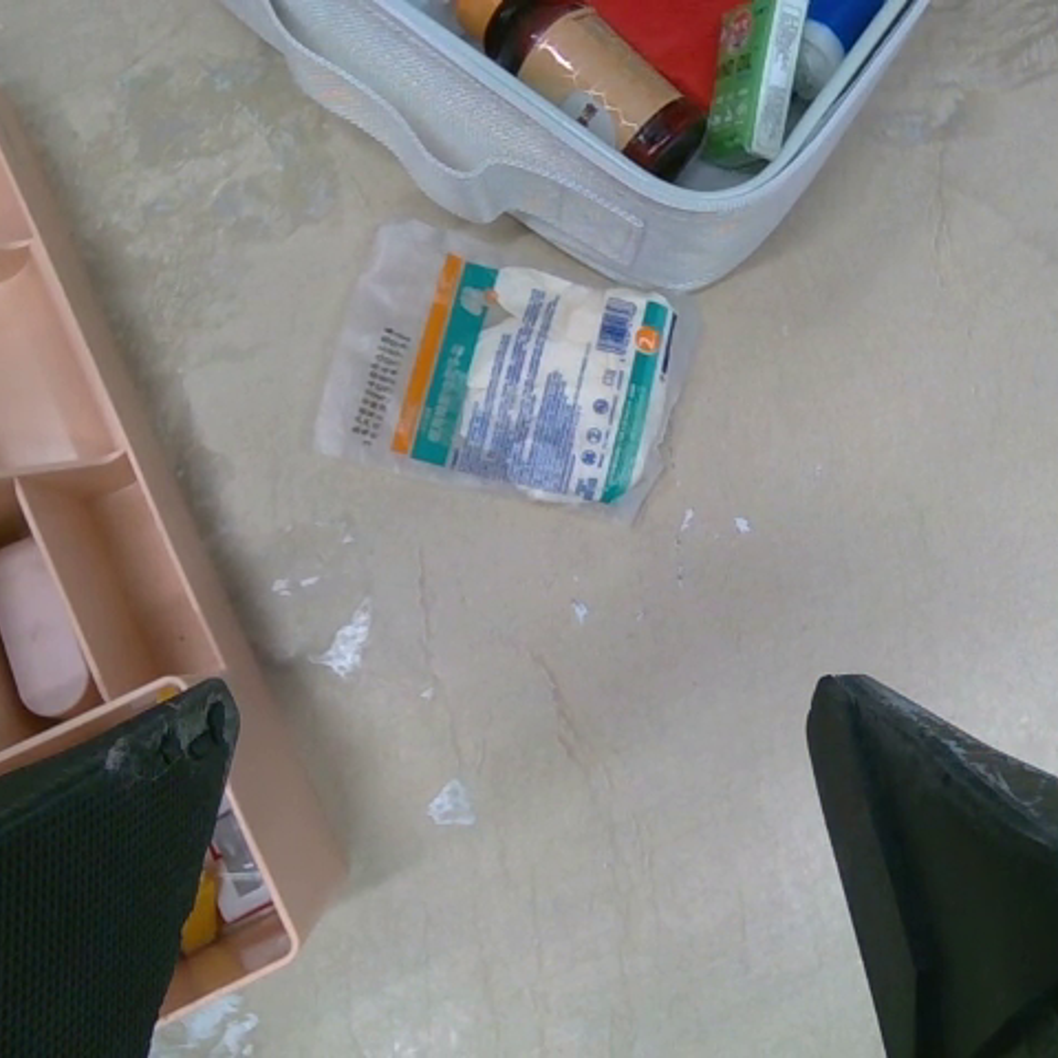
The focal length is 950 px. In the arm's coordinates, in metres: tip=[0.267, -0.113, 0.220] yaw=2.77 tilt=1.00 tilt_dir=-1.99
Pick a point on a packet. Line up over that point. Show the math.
Packet: pixel (508, 373)
Spot straight below the gripper: (523, 696)
Offset right in the image ~ -0.008 m
Offset up in the image ~ 0.122 m
Image right, in the arm's axes = (cos(yaw), sin(yaw)) = (cos(2.77), sin(2.77)) = (-0.932, 0.363)
Image up, in the arm's axes = (-sin(yaw), cos(yaw)) = (-0.363, -0.932)
Move = offset right * image right + offset up * image up = -0.008 * (-0.932, 0.363) + 0.122 * (-0.363, -0.932) = (-0.037, -0.117) m
Goal = tip + move = (0.267, -0.113) + (-0.037, -0.117) = (0.230, -0.230) m
Distance to move = sqrt((-0.037)**2 + (-0.117)**2) = 0.123 m
Lined up before moving (within 0.02 m)? 0.123 >= 0.02, so no
